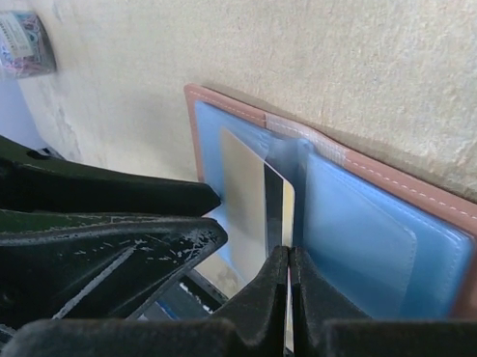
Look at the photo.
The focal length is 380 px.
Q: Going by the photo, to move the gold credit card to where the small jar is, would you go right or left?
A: left
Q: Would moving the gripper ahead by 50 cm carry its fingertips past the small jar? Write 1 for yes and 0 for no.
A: 1
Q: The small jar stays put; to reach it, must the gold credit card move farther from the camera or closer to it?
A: farther
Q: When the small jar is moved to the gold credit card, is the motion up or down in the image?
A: down
